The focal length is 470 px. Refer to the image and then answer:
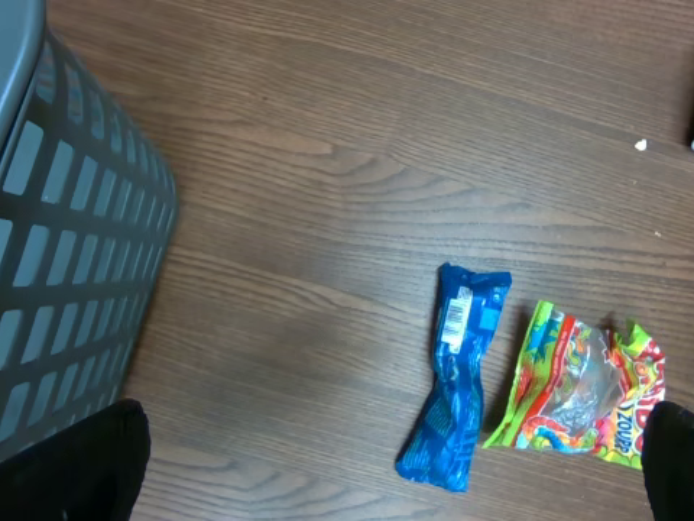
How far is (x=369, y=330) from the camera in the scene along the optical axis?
1.347 feet

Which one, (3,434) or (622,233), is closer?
(3,434)

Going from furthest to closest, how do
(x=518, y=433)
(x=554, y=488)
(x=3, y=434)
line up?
(x=554, y=488), (x=518, y=433), (x=3, y=434)

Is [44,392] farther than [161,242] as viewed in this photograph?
No

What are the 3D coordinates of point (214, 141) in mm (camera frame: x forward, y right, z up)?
(420, -114, 104)

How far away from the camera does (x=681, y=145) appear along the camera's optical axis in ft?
1.364

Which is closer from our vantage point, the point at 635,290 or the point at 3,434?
the point at 3,434

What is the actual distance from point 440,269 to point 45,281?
286 millimetres

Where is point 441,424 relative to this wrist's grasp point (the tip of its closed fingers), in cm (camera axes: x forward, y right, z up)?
(27.9, 6.9, -9.9)

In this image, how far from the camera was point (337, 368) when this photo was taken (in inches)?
16.11

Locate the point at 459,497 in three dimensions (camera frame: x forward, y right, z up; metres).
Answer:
(0.402, 0.099, -0.208)

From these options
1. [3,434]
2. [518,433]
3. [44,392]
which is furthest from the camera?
[518,433]

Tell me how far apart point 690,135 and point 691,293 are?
0.150m

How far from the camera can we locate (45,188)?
210 mm

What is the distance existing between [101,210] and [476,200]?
291 mm

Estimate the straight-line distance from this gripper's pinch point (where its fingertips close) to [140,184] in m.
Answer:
0.268

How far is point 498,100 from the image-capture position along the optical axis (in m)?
0.420

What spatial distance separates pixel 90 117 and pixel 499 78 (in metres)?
0.337

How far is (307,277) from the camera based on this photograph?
41.3cm

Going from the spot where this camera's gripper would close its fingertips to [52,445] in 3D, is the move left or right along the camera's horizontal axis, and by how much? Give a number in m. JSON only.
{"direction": "left", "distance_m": 0.054}

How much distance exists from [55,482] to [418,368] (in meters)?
0.355

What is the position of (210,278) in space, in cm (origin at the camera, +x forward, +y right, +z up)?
(41.4, -11.6, -1.6)

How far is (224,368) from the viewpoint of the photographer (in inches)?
16.15

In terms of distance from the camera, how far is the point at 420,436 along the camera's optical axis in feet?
1.268

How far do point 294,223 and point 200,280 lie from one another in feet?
0.306

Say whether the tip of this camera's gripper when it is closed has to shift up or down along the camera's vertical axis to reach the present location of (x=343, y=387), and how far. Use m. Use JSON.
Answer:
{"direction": "down", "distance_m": 0.076}

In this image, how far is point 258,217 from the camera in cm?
41.6
